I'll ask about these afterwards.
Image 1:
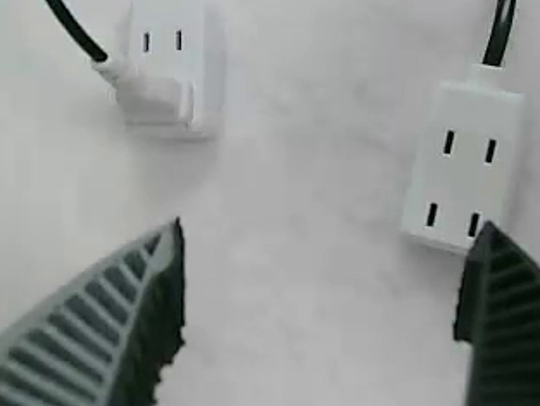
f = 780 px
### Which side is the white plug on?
right

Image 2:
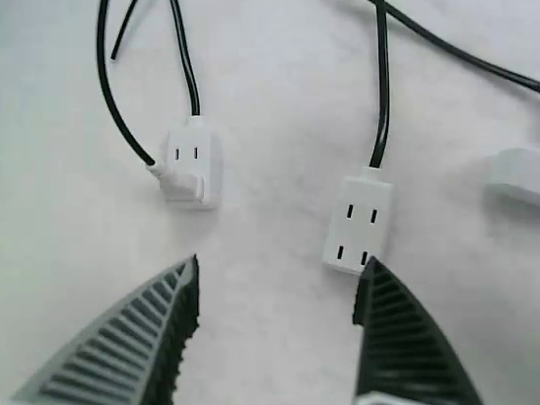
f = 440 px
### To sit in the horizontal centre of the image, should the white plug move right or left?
left

